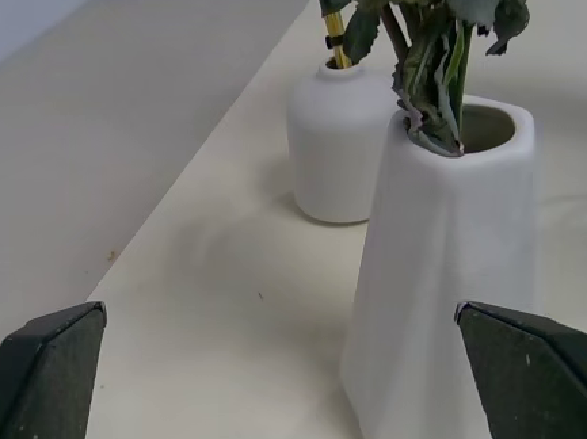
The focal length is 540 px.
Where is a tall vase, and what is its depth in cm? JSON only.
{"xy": [450, 240], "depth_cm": 15.2}
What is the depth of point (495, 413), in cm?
9.1
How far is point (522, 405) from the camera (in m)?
0.082
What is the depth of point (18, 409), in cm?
6.5
